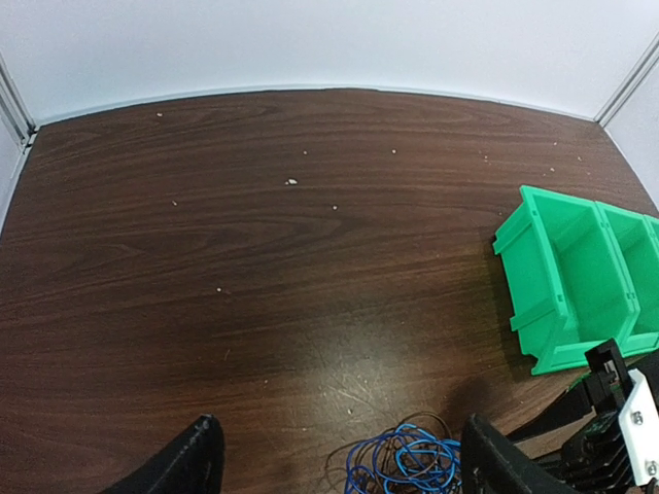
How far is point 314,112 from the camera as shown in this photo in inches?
16.88

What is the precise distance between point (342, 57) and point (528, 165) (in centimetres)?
32.3

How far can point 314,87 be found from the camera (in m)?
0.458

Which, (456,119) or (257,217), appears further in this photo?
(456,119)

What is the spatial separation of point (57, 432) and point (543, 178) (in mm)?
666

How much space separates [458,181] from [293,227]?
8.60 inches

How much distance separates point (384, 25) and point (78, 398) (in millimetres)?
563

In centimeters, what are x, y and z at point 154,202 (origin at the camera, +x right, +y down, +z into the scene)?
(-19.2, -5.7, 32.6)

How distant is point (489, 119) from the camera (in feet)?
1.648

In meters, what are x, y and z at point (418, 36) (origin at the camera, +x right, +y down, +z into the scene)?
(0.119, -0.327, 0.434)

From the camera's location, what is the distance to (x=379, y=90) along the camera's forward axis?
1.583 ft

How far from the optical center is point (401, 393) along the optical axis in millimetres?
276

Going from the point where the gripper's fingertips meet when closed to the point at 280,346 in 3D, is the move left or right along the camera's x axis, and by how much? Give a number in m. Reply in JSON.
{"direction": "left", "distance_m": 0.049}

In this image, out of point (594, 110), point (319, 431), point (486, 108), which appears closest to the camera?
point (319, 431)

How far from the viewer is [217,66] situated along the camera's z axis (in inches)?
16.25

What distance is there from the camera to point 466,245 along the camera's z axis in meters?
0.365

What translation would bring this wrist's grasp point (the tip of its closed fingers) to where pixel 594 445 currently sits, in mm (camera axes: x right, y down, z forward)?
(104, 24, 7)

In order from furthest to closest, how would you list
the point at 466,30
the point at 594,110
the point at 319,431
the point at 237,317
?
the point at 594,110, the point at 466,30, the point at 237,317, the point at 319,431

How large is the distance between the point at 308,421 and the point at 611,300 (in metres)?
0.332

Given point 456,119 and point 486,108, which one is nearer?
point 456,119

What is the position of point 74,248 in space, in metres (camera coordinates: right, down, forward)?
(-0.269, -0.008, 0.284)

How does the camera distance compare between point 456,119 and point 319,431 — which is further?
point 456,119

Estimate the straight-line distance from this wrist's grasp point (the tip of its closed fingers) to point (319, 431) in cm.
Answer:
18.1

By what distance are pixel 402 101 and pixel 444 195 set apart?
181mm

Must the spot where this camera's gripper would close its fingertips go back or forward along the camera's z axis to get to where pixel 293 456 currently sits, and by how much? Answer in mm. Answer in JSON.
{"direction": "forward", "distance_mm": 146}

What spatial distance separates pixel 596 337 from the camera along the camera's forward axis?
1.006 ft

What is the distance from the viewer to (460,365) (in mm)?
296
